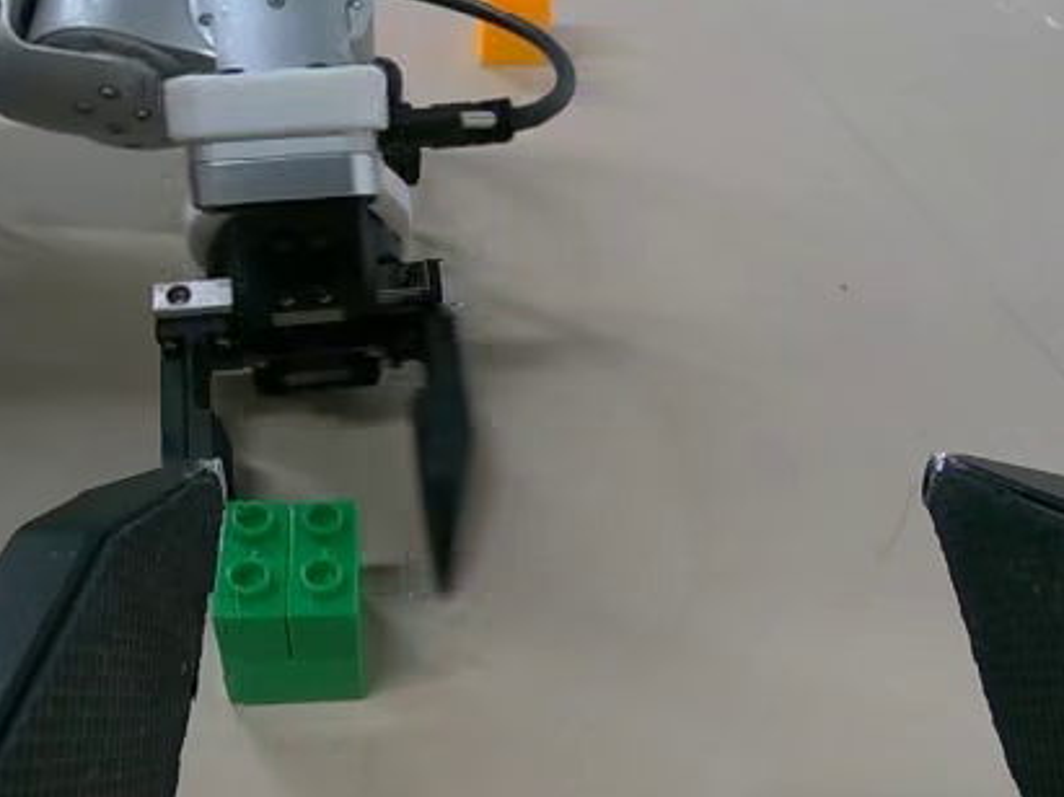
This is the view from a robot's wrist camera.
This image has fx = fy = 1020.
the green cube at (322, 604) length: 36 mm
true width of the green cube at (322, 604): 15 mm
